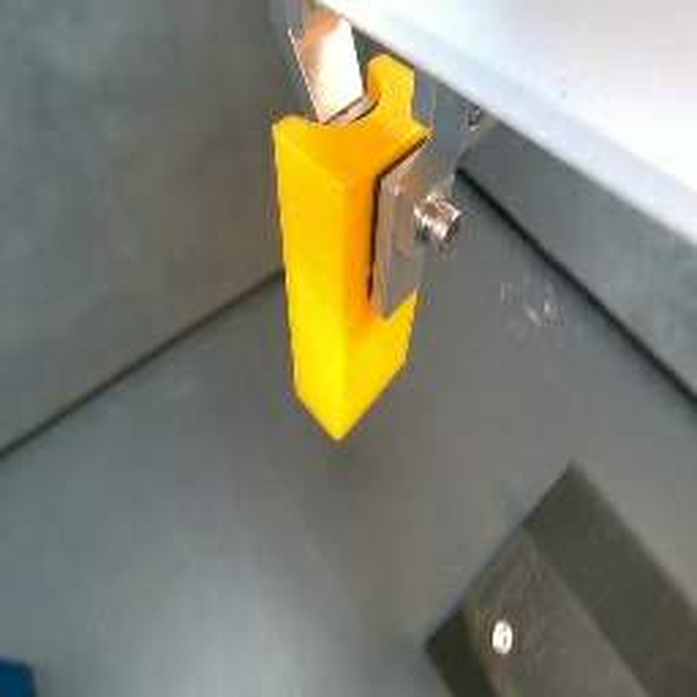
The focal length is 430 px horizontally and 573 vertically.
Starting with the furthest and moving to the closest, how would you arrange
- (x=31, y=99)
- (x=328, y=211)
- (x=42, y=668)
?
(x=31, y=99) → (x=42, y=668) → (x=328, y=211)

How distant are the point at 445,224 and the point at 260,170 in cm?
22.1

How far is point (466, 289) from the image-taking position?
331 millimetres

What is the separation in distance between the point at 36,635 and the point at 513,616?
24.9cm

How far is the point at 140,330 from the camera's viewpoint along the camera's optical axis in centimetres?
28.1

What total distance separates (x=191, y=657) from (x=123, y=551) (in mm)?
60

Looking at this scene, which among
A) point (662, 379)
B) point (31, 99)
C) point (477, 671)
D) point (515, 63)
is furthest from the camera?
point (662, 379)

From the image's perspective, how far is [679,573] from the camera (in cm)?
24.4

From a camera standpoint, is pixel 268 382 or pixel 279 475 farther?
pixel 268 382

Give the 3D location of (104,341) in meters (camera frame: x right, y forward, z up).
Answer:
(-0.151, 0.273, 0.005)

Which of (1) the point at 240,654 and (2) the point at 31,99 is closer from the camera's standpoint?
(1) the point at 240,654

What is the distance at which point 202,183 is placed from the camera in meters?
0.290

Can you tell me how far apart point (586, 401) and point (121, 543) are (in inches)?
11.94

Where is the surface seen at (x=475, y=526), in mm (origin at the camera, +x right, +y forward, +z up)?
(80, 251, -78)

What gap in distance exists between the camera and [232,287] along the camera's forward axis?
1.007 feet

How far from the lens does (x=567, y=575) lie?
0.231m

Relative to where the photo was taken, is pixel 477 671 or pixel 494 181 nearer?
pixel 477 671

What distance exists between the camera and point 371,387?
7.45 inches

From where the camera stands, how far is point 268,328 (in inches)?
12.15

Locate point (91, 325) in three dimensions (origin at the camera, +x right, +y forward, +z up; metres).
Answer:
(-0.158, 0.268, 0.012)

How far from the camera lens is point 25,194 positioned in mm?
246

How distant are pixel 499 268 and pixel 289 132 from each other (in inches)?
10.11
